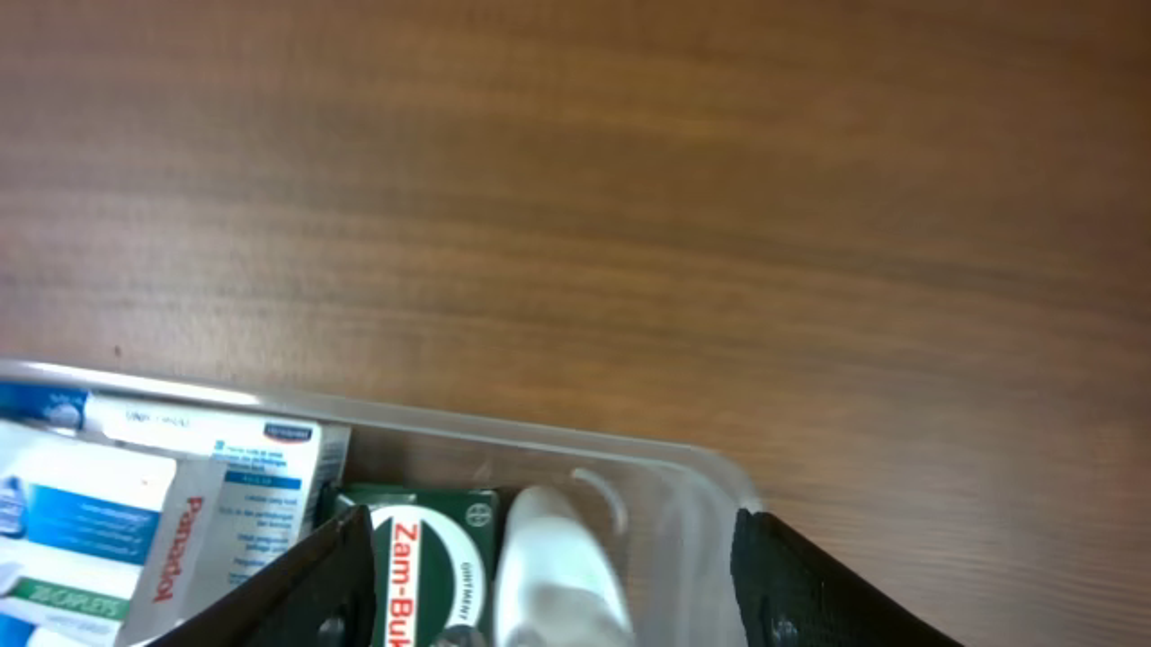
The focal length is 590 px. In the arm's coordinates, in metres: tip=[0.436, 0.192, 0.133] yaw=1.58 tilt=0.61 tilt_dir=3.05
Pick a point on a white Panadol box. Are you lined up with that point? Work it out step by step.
White Panadol box: pixel (105, 505)
Spot straight below the gripper: (546, 471)
Offset right in the image ≈ -0.124 m
Offset up in the image ≈ -0.005 m
Image right, in the arm's axes = (cos(yaw), sin(yaw)) = (cos(1.58), sin(1.58)) = (-0.009, 1.000)
Image up, in the arm's axes = (-sin(yaw), cos(yaw)) = (-1.000, -0.009)
Move = offset right · image right + offset up · image up = -0.124 · (-0.009, 1.000) + (-0.005) · (-1.000, -0.009) = (0.006, -0.124) m
Target = tip + move = (0.436, 0.192) + (0.006, -0.124) = (0.442, 0.068) m
Distance to move = √(0.006² + (-0.124)²) = 0.124 m
Lined up (within 0.02 m)? 0.124 ≥ 0.02, so no
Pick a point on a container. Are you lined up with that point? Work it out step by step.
Container: pixel (657, 493)
Spot straight below the gripper: (546, 471)
Offset right in the image ≈ 0.045 m
Offset up in the image ≈ -0.008 m
Image right, in the arm's axes = (cos(yaw), sin(yaw)) = (cos(1.58), sin(1.58)) = (-0.009, 1.000)
Image up, in the arm's axes = (-sin(yaw), cos(yaw)) = (-1.000, -0.009)
Move = offset right · image right + offset up · image up = 0.045 · (-0.009, 1.000) + (-0.008) · (-1.000, -0.009) = (0.008, 0.045) m
Target = tip + move = (0.436, 0.192) + (0.008, 0.045) = (0.444, 0.237) m
Distance to move = √(0.008² + 0.045²) = 0.046 m
Lined up (within 0.02 m)? 0.046 ≥ 0.02, so no
